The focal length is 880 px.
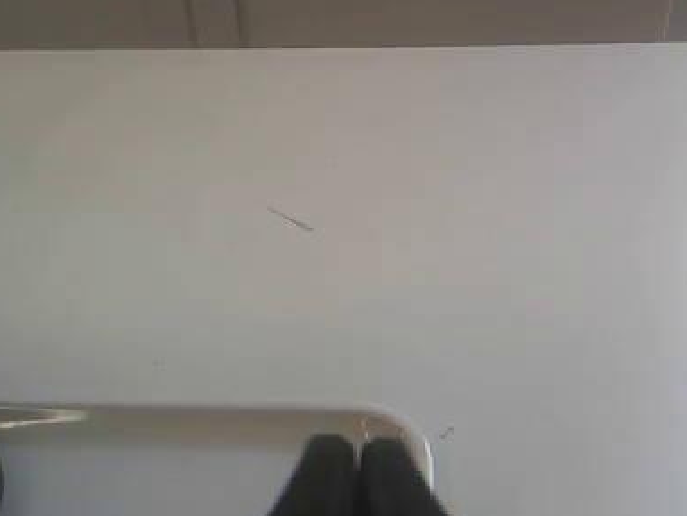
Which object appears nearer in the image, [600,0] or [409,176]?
[409,176]

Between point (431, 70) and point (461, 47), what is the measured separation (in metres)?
0.058

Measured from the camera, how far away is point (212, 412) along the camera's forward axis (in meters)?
0.386

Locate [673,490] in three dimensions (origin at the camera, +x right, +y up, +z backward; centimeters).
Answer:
(12.7, -9.0, -34.2)

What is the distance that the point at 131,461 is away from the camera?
1.197ft

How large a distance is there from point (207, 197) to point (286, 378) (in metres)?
0.185

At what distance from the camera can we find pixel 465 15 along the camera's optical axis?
0.800m

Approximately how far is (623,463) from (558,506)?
3.7 cm

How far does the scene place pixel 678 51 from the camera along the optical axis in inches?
28.68

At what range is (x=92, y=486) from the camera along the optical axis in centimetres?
35.4

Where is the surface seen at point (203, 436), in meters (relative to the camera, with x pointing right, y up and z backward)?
(-0.059, -0.076, -0.375)

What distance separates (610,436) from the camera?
1.204ft

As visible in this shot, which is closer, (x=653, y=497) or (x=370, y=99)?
(x=653, y=497)

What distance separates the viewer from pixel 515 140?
23.80 inches

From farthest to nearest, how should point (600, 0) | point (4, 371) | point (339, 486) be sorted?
point (600, 0), point (4, 371), point (339, 486)

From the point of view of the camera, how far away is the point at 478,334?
0.426 m

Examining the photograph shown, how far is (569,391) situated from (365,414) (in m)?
0.092

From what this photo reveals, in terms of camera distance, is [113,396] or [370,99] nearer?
[113,396]

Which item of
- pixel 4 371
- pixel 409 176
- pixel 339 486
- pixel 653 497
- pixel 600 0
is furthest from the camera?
pixel 600 0

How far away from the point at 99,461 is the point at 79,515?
0.028 meters

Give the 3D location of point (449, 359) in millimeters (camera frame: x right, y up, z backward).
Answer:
(49, -47, -412)

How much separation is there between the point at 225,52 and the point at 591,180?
36.5 centimetres

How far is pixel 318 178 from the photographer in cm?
56.8
